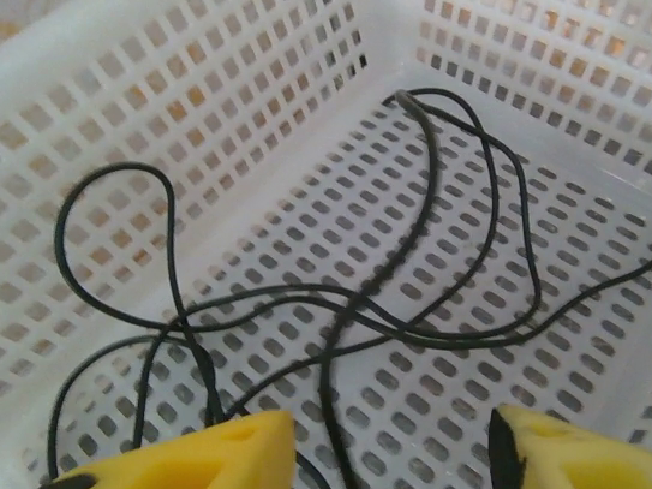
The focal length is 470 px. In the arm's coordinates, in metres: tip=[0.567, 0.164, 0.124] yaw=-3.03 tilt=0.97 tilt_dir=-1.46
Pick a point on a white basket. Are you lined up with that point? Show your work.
White basket: at (238, 79)
Going straight down, the gripper lands at: (386, 476)
Gap right in the picture ≈ -0.065 m
Gap up in the picture ≈ 0.157 m
Picture right, in the arm's axes = (cos(yaw), sin(yaw)) = (cos(-3.03), sin(-3.03)) = (-0.994, -0.111)
Picture up, in the arm's axes = (-sin(yaw), cos(yaw)) = (0.111, -0.994)
Move = gap right * picture right + gap up * picture up = -0.065 * (-0.994, -0.111) + 0.157 * (0.111, -0.994) = (0.082, -0.149) m
Target = tip + move = (0.567, 0.164) + (0.082, -0.149) = (0.649, 0.015) m
Distance to move = sqrt(0.082^2 + (-0.149)^2) = 0.170 m
Lined up (within 0.02 m)? 0.170 >= 0.02, so no
